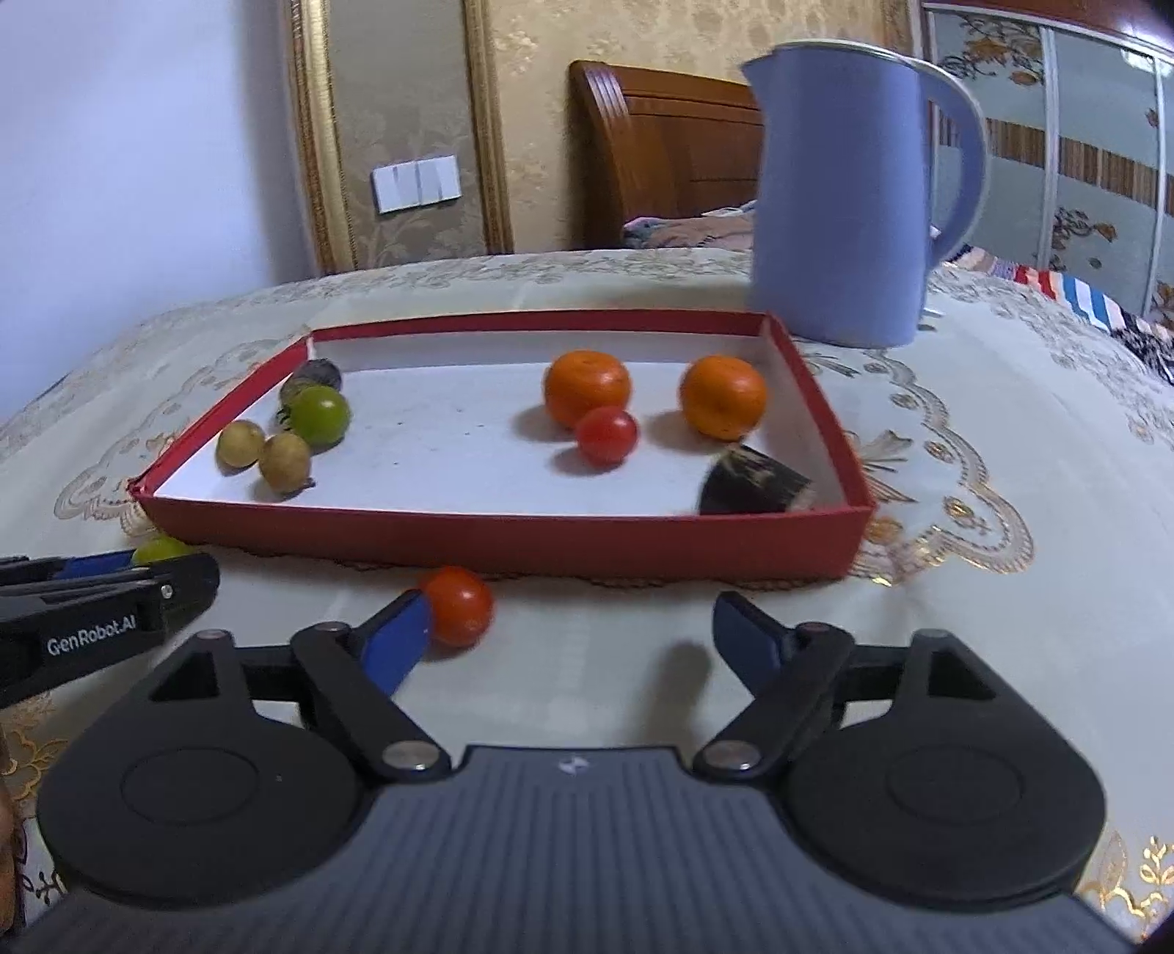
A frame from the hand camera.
If a sideways scanning beam hits the green tomato near [320, 417] after the red cherry tomato near [606, 435], is it travelling toward the left or right? Answer: left
Which side edge of the image, left or right, would the green tomato near [320, 417] reach if pushed sideways along the longest route out? Answer: right
Which direction word would mislead someone about where the tall blue kettle near [844, 199] is relative to the red cherry tomato near [606, 435], left or right? Answer: left
If the image is read out row by row starting from the top, is the tall blue kettle near [844, 199] reached after the red cherry tomato near [606, 435]? Answer: no
